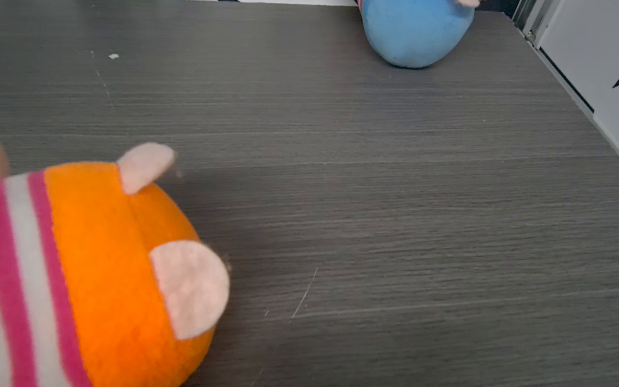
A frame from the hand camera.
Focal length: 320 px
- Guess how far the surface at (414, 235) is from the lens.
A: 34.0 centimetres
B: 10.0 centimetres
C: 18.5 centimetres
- C
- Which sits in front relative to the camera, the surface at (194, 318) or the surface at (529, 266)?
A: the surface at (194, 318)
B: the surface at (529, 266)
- A
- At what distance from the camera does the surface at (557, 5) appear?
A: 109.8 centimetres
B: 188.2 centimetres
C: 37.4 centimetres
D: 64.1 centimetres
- C
